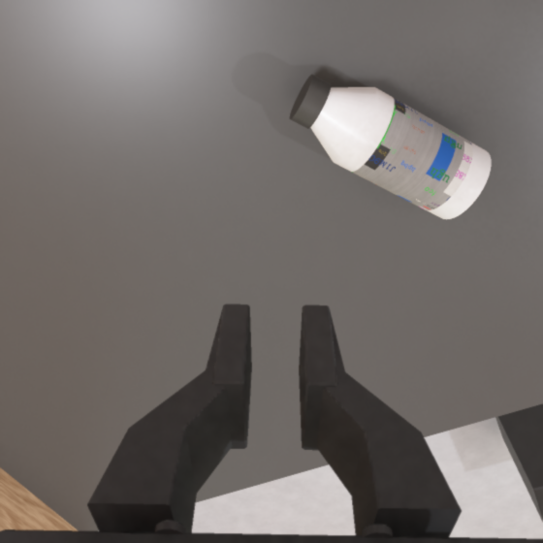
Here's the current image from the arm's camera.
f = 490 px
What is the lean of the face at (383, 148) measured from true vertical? roughly 87°
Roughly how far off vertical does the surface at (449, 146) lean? roughly 41°
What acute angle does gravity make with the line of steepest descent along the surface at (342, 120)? roughly 61°
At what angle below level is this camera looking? roughly 57°
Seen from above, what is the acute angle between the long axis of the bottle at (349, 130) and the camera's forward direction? roughly 63°
